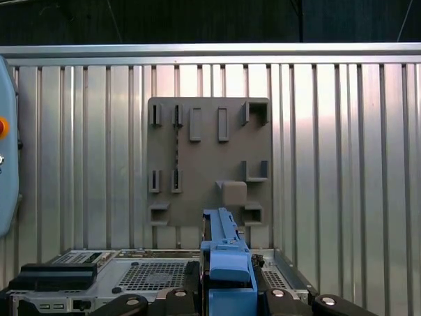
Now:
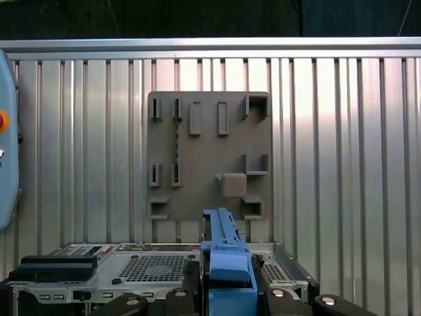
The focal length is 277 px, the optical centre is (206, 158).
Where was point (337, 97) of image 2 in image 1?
[337, 103]
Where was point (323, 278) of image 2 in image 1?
[323, 284]
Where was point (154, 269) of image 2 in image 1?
[154, 277]
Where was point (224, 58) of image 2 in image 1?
[224, 64]
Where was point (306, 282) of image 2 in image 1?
[306, 291]
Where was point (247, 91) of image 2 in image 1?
[247, 97]
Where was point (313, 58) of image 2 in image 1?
[313, 64]
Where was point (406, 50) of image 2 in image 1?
[405, 56]
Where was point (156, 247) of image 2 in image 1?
[156, 254]
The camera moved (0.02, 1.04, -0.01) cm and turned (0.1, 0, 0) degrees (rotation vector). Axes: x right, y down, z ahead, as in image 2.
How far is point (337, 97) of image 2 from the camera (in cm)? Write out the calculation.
Match in image 1: (337, 103)
Lens distortion: small
With the camera's turn undone = (337, 103) rotated by (-0.1, 0, 0) degrees = (337, 104)
Shift in y = 104 - 97 = 7 px, too small to triangulate
Estimated depth: about 47.4 cm
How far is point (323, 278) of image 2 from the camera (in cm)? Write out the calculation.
Match in image 1: (323, 284)
Lens distortion: small
With the camera's turn undone = (323, 284) rotated by (-0.1, 0, 0) degrees = (323, 285)
Shift in y = 285 - 278 = 7 px, too small to triangulate
Estimated depth: about 46.8 cm
